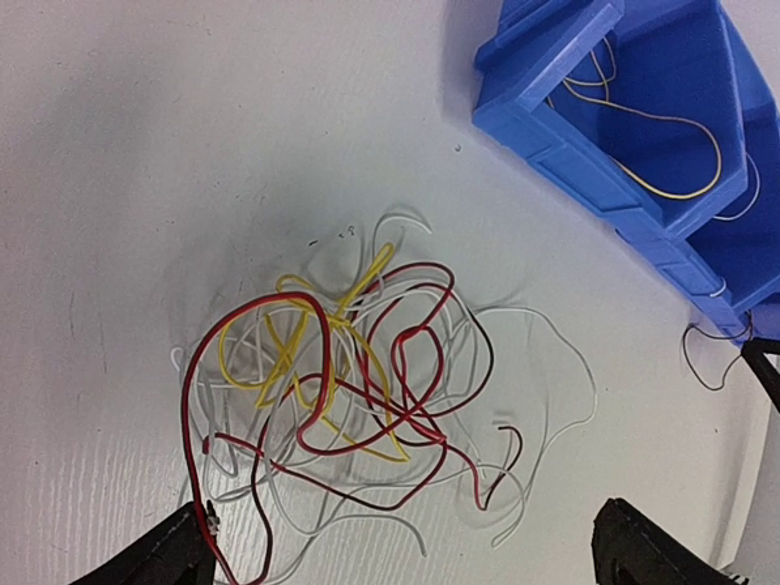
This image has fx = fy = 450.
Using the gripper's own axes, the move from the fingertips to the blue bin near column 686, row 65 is 22 cm to the right, 14 cm up and 25 cm forward.
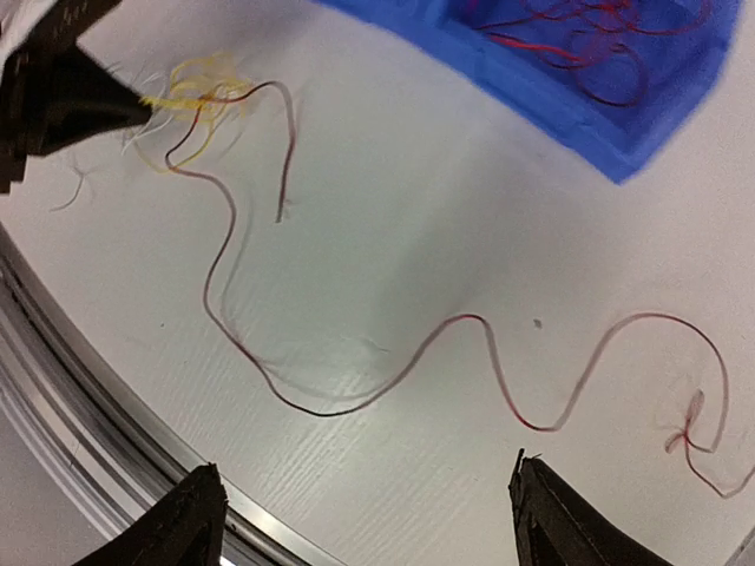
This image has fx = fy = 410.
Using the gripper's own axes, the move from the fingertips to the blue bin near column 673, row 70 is 25 cm to the right, 14 cm up and 22 cm forward.
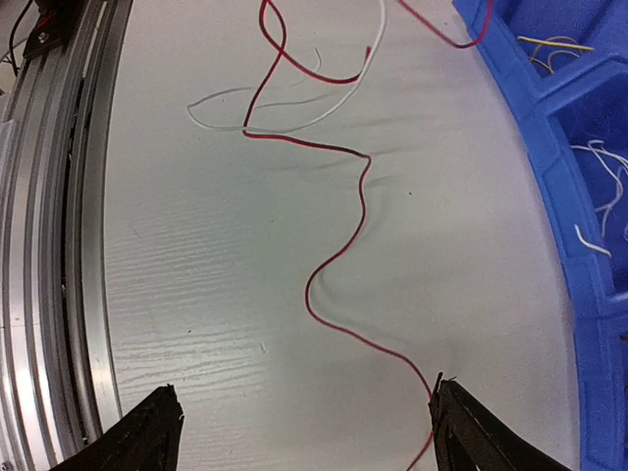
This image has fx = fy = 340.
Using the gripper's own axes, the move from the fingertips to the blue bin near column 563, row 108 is 18 cm to the right, 9 cm up and 13 cm forward.
